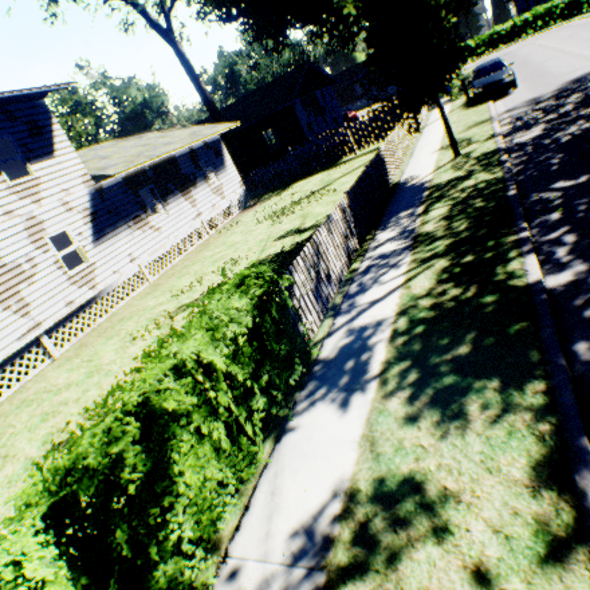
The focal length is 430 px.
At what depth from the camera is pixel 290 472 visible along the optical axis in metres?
5.03

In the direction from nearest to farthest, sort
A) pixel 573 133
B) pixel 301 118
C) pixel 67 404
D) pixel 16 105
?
pixel 67 404
pixel 573 133
pixel 16 105
pixel 301 118

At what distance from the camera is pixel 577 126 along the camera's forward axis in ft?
37.7

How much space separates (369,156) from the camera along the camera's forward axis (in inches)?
873

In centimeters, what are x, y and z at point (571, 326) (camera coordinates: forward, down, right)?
(523, 34, 326)

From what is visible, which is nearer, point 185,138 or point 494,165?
point 494,165

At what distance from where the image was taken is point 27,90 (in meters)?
13.3

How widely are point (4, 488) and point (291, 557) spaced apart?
6465 millimetres

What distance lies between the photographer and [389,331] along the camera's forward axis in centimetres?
662

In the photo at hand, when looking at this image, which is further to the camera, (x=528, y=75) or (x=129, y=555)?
(x=528, y=75)

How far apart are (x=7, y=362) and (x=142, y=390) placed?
420 inches

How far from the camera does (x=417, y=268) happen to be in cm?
803

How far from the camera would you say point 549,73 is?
67.1 ft

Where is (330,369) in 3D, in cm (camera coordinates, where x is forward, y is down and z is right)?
(644, 106, 51)

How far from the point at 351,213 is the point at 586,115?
24.9 feet

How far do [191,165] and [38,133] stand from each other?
795cm

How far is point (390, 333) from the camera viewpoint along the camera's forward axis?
6563 mm

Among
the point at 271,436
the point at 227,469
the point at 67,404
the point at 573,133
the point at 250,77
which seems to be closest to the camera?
the point at 227,469

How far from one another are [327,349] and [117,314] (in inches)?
446

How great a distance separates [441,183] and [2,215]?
13.5 meters

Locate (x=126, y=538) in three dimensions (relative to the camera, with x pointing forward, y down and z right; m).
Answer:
(3.73, 2.00, -1.41)

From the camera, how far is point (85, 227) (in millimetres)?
15647

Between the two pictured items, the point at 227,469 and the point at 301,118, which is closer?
the point at 227,469
